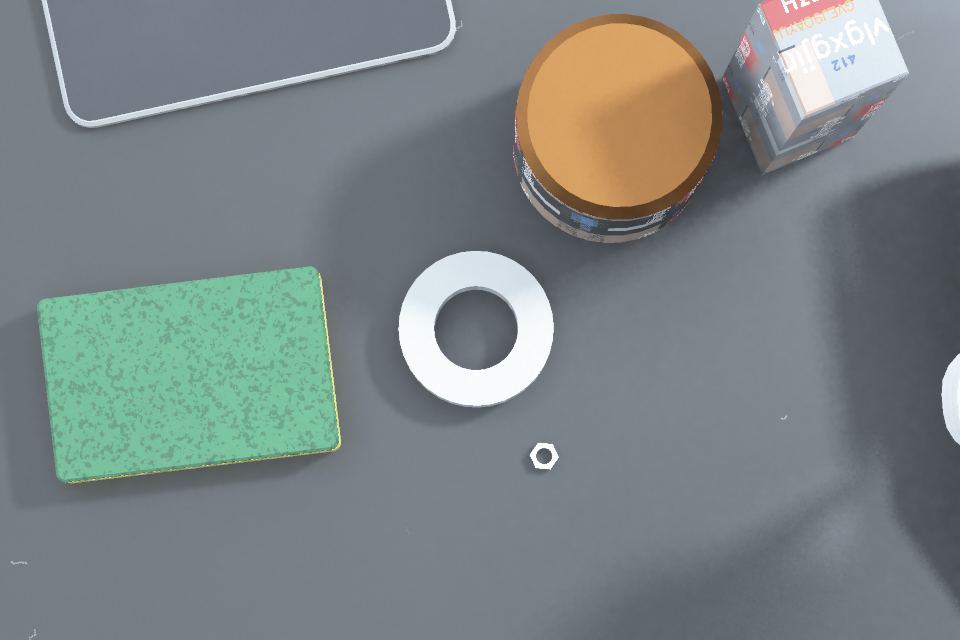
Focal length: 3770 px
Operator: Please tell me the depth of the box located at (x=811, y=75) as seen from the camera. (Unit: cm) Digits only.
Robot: 126
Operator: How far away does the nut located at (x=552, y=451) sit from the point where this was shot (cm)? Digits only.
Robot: 144
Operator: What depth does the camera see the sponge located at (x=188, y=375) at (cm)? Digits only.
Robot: 142
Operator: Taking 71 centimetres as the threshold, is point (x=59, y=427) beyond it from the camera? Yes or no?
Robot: yes
